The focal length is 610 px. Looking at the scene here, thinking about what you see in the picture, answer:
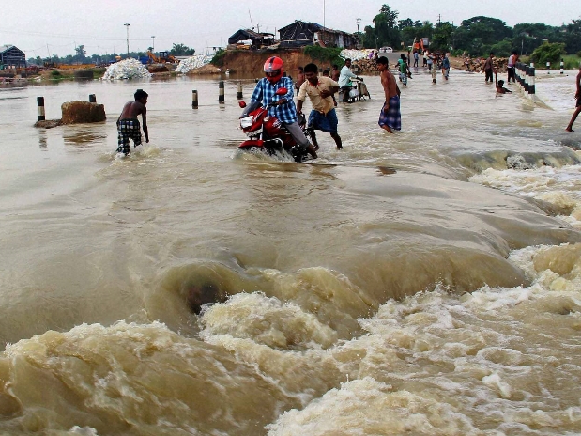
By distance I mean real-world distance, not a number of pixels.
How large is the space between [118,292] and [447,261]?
268 cm

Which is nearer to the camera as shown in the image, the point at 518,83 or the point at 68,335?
the point at 68,335

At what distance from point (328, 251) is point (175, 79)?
204ft

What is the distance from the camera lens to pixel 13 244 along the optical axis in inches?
221

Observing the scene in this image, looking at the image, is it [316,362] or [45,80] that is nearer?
[316,362]

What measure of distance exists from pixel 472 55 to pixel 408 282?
77035 mm

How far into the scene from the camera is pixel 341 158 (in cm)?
1058

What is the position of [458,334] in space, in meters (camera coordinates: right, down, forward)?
(1.13, 0.78, 4.13)

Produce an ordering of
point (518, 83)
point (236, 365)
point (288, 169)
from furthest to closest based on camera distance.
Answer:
1. point (518, 83)
2. point (288, 169)
3. point (236, 365)

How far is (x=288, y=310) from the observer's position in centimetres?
436

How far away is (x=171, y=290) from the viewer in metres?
4.55

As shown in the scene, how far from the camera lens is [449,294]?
485 cm

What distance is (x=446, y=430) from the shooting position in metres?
3.10

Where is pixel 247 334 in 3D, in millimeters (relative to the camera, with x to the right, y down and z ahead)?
(-288, 772, 4090)

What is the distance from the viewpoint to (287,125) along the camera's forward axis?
939cm

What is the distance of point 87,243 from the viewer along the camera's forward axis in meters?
5.62

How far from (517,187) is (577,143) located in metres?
3.91

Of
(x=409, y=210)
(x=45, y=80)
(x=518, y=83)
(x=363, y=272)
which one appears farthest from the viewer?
(x=45, y=80)

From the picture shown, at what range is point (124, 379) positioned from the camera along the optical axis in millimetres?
3406

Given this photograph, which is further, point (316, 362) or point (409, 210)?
point (409, 210)

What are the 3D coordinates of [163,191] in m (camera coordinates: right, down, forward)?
(-1.62, -0.34, 7.86)

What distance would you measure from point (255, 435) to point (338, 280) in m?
1.77

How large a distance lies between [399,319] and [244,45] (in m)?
74.7
